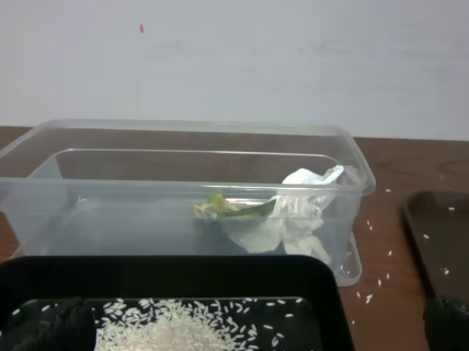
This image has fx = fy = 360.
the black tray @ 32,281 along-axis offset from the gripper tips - 15.6cm
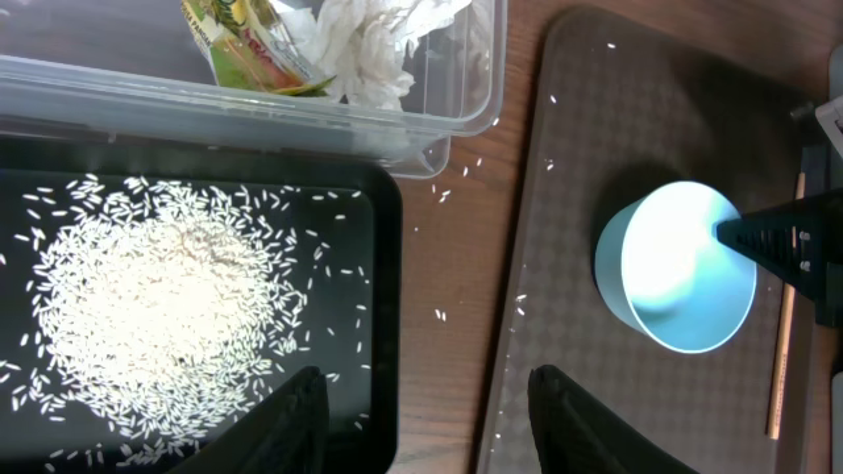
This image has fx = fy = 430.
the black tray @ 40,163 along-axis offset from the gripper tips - 15.6cm
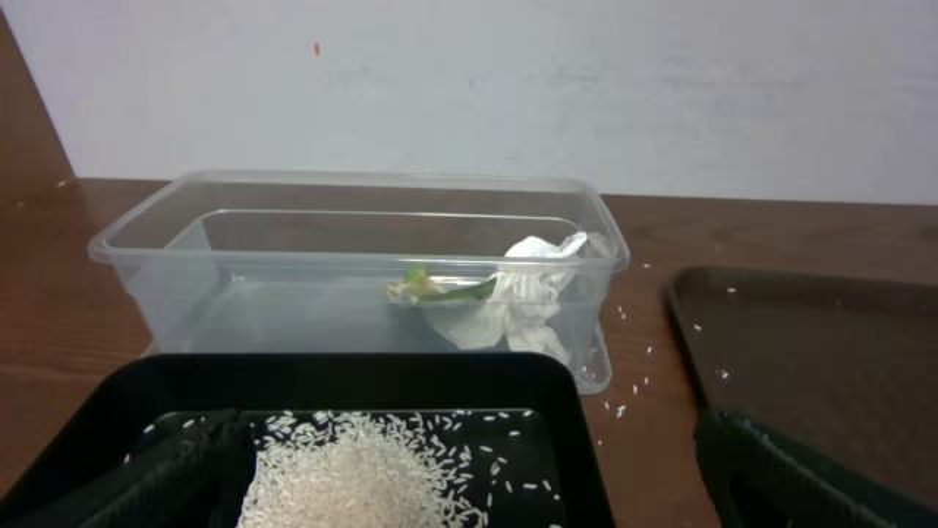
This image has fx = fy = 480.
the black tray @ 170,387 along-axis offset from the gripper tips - 15.6cm
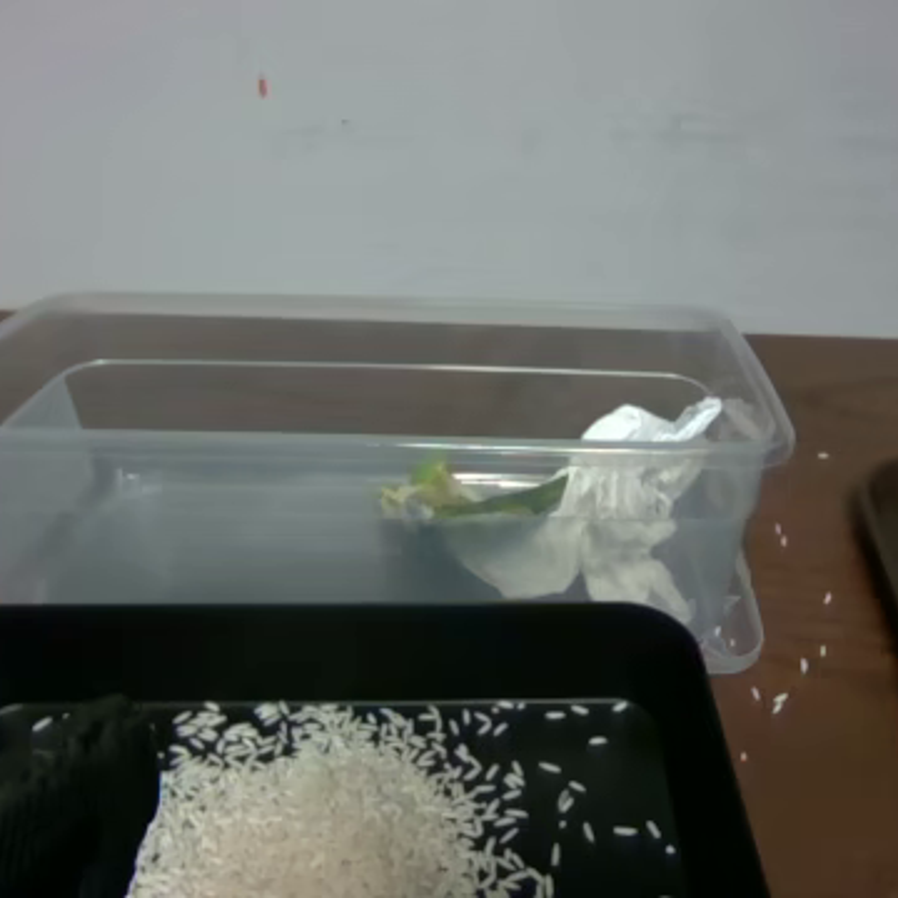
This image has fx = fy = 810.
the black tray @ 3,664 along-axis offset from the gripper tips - 15.5cm
